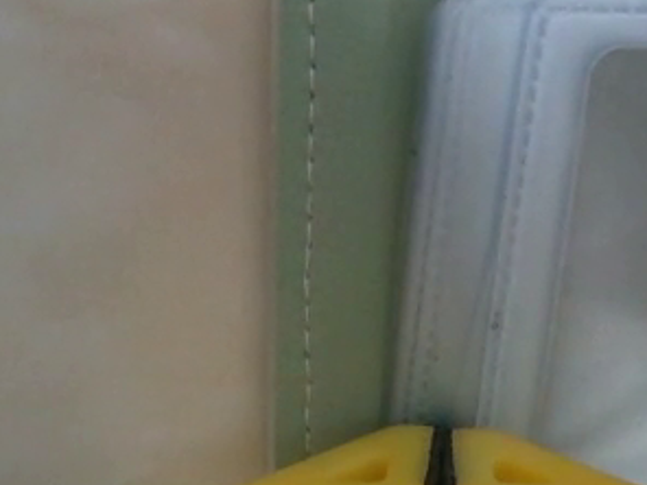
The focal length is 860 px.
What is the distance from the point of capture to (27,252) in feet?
0.266

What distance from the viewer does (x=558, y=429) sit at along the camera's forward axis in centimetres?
9.3

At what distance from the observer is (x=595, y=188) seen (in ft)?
0.273

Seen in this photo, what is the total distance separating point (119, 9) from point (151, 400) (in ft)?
0.127

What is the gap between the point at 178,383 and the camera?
0.090 m

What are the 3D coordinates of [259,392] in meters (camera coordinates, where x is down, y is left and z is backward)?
(0.015, 0.006, -0.093)

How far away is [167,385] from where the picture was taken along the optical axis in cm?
9.0

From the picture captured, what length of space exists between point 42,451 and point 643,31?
71 millimetres

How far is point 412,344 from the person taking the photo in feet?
0.287

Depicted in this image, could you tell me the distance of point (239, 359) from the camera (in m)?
0.090

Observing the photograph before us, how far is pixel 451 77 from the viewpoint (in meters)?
0.076

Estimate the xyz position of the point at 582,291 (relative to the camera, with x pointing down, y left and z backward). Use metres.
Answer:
(0.005, -0.027, -0.087)

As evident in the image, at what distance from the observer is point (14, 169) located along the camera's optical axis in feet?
0.256

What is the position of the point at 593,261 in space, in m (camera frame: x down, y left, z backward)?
(0.002, -0.028, -0.086)

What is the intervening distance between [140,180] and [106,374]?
0.79 inches

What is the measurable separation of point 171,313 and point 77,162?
17mm

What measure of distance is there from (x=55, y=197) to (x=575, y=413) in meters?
0.057
